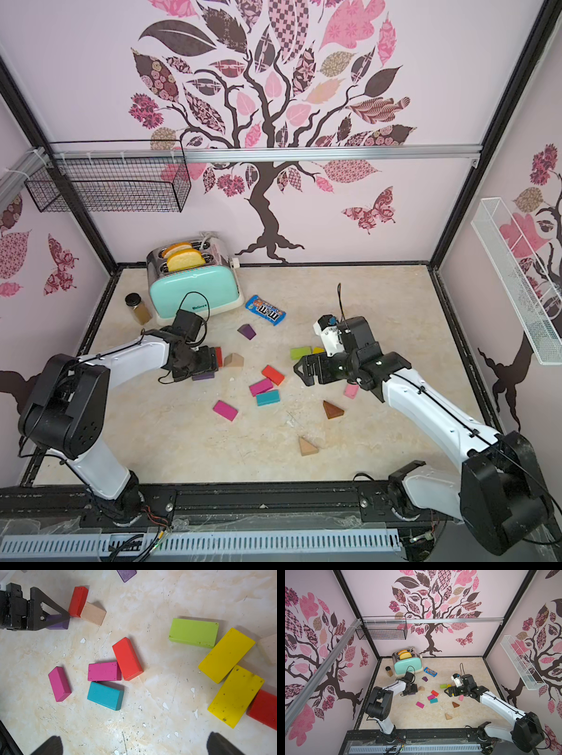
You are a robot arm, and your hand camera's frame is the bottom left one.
[INFO] Euclidean distance to the on-edge red block near (77, 601) from fingertips: 11.8 inches
[INFO] gripper-frame offset to the tan block near (93, 613): left: 3.1 inches; up: 1.0 inches; forward: 9.0 inches
[INFO] gripper advance to level with the lone magenta block near (59, 683): 7.1 inches
[INFO] the speckled yellow block near (235, 696) lateral side: right
[INFO] TCP to the speckled yellow block near (235, 696) along tool axis: 2.9 inches
[INFO] the central magenta block near (103, 671) range from camera: 10.1 inches
[INFO] the central magenta block near (103, 671) sideways distance from gripper: left: 2.1 inches
[INFO] left or right the lone magenta block near (59, 683): left
